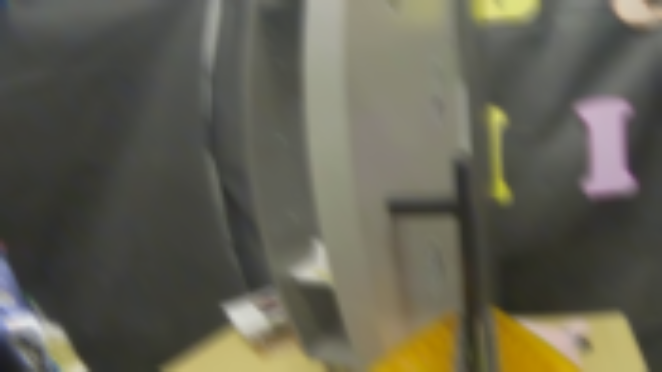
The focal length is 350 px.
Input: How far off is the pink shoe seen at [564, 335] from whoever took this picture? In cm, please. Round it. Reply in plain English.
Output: Somewhere near 58 centimeters.
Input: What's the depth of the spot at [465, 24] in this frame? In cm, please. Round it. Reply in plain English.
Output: It's about 39 centimeters away.
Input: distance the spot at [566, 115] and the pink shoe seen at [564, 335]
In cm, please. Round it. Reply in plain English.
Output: Around 67 centimeters.
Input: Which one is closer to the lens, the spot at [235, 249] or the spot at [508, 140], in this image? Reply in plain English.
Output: That's the spot at [508, 140].
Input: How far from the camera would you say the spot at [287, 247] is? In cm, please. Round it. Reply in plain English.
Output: Depth: 68 centimeters.
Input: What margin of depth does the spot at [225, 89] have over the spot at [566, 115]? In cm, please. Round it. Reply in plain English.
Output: About 54 centimeters.
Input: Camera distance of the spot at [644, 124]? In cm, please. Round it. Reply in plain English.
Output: It's roughly 66 centimeters from the lens.
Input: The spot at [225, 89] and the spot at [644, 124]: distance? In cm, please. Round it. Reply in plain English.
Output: ~144 centimeters
